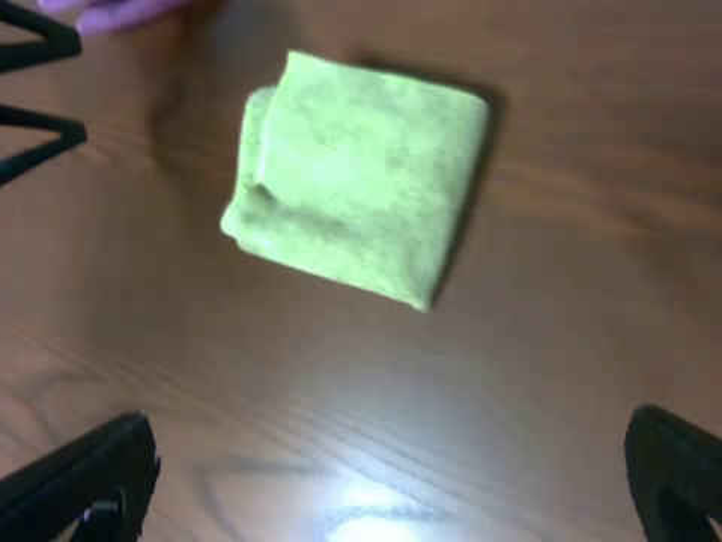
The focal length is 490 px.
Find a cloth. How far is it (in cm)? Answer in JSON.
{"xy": [363, 136], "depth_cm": 29.5}
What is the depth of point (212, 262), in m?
0.378
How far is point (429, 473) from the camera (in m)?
0.286
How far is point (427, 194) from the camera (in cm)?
28.2
